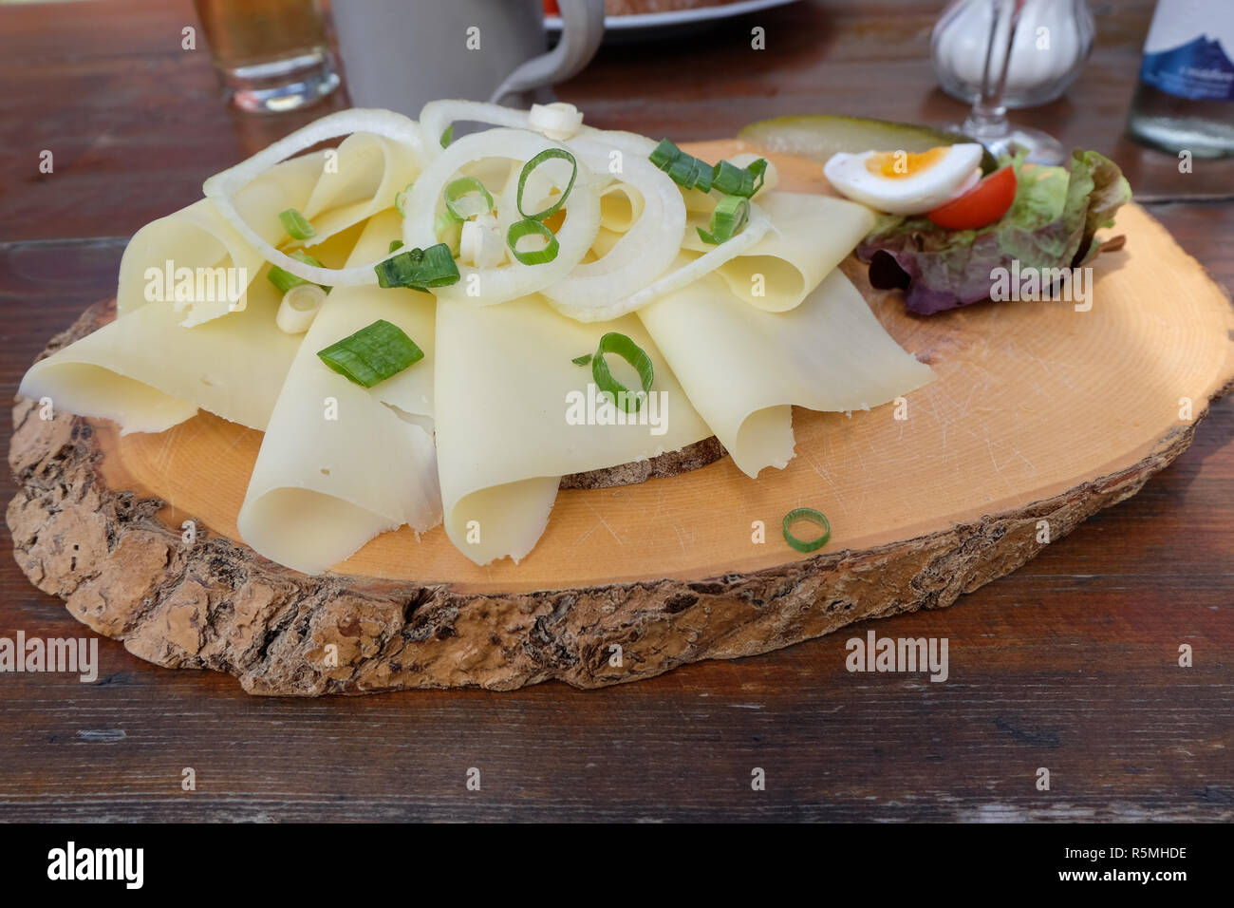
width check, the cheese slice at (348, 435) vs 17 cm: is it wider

no

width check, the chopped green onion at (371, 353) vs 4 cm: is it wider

no

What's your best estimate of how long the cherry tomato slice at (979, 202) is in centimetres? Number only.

3.1

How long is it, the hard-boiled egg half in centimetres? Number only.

5.5

